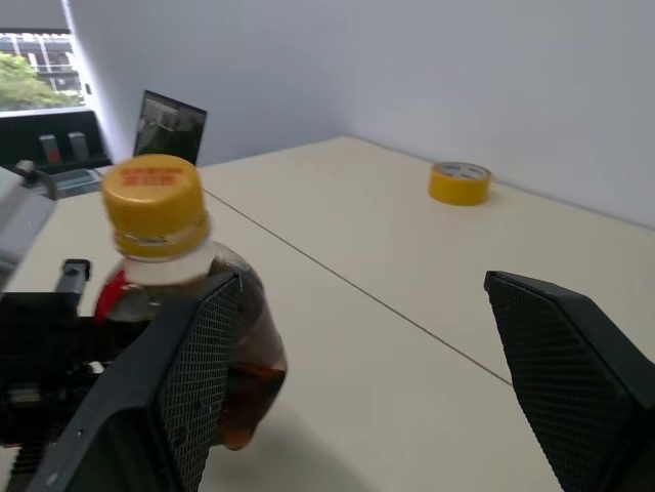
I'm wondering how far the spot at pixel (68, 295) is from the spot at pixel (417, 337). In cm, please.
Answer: 25.4
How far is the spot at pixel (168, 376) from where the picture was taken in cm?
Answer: 6.2
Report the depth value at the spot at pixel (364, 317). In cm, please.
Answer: 34.8
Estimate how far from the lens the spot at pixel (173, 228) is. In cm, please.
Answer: 11.6
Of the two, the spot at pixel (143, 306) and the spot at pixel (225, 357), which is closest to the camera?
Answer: spot at pixel (225, 357)
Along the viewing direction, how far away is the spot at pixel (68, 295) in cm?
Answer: 14.6
